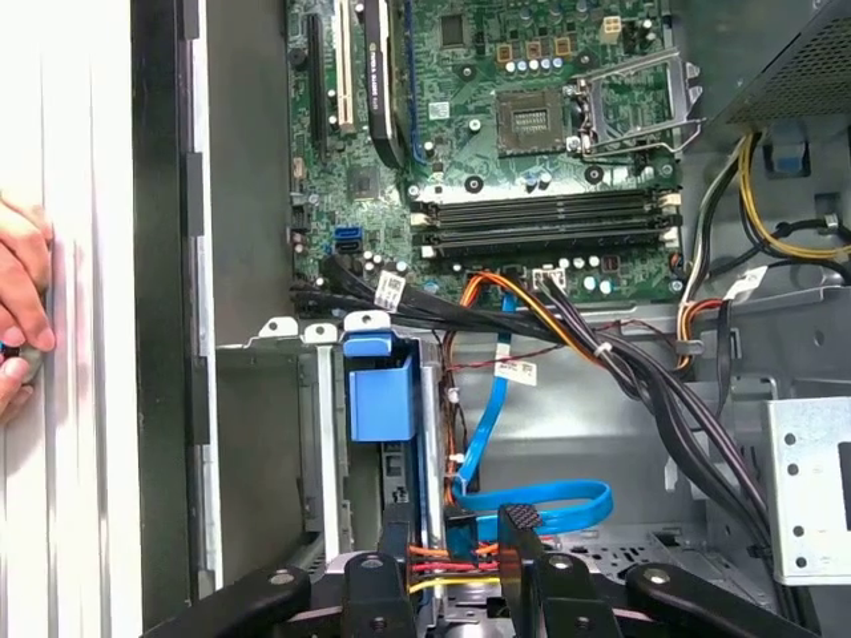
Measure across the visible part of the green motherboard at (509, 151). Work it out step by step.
Actual span ≈ 24.1 cm
Edges: (293, 151), (669, 151)
Span in pixels = 669 - 293 = 376 px
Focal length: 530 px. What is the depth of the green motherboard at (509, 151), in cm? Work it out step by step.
Distance = focal length × actual span / span in pixels = 530 × 24.1 / 376 = 34.0 cm
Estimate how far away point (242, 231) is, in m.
0.259
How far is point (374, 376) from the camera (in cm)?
19.5
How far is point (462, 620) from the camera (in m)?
0.221
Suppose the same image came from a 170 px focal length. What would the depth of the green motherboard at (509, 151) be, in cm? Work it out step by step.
Distance = focal length × actual span / span in pixels = 170 × 24.1 / 376 = 10.9 cm
